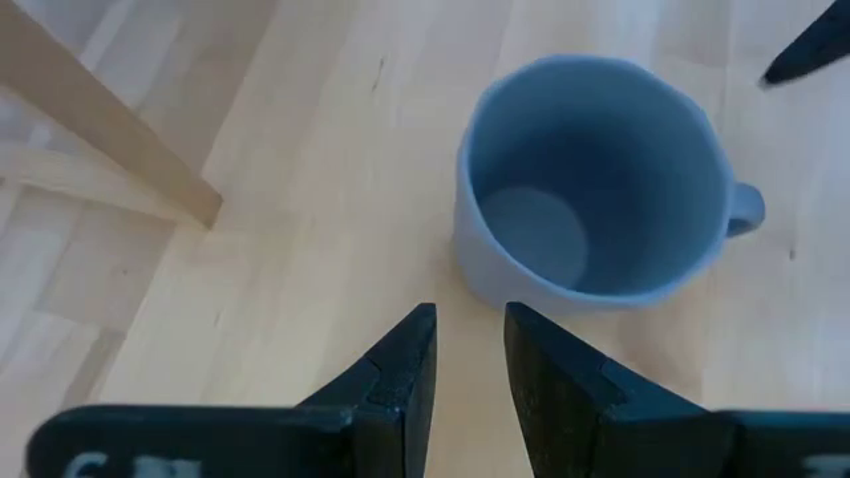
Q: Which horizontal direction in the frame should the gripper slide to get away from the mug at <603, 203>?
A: Left
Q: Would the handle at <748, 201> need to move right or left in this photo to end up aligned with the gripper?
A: Left
